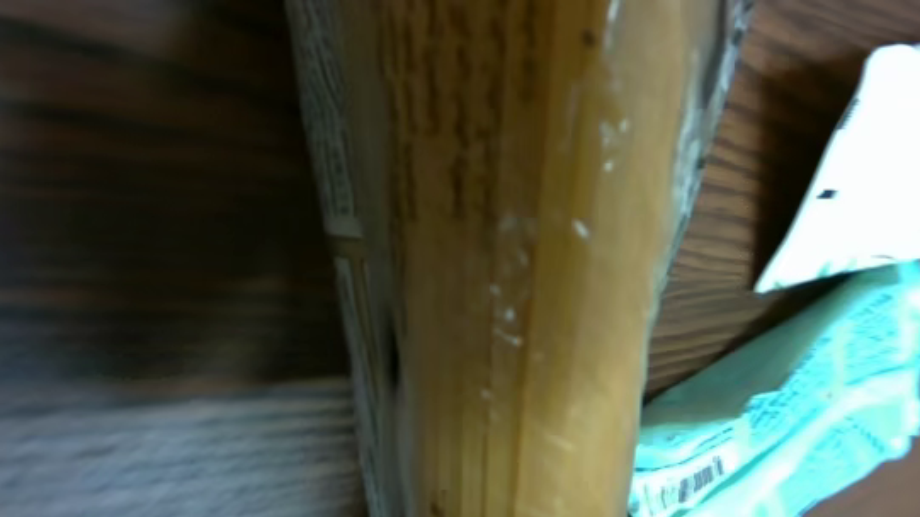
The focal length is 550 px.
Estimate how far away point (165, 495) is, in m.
0.101
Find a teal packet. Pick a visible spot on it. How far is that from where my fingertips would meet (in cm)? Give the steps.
Where the fingertips would meet: at (510, 505), depth ≈ 9.5 cm
Teal packet: at (772, 431), depth ≈ 15.7 cm
Forward = object depth − fingertip depth = 15.7 − 9.5 = 6.2 cm
Right of the fingertips ≈ 7.5 cm
Down from the fingertips ≈ 0.2 cm
Distance = √(forward² + right² + down²) = √(6.2² + 7.5² + 0.2²) = 9.7 cm
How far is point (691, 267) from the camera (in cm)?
15.5
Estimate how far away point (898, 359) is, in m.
0.170
